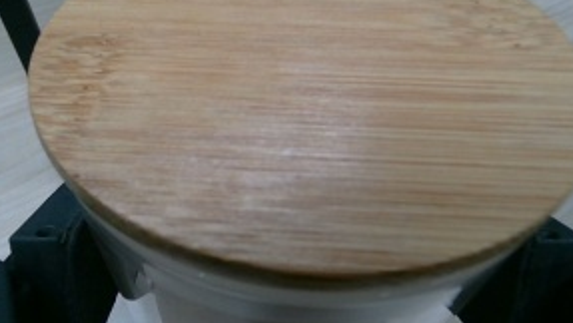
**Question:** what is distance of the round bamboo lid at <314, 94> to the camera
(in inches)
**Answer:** 1.9 inches.

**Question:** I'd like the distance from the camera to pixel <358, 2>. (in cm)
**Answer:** The depth is 5.9 centimetres.

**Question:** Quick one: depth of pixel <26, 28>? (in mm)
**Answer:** Roughly 146 millimetres.

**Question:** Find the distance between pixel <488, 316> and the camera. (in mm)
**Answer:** Its depth is about 75 millimetres.

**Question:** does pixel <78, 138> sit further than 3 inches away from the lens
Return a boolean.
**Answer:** False

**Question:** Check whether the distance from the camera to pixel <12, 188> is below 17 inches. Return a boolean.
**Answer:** True

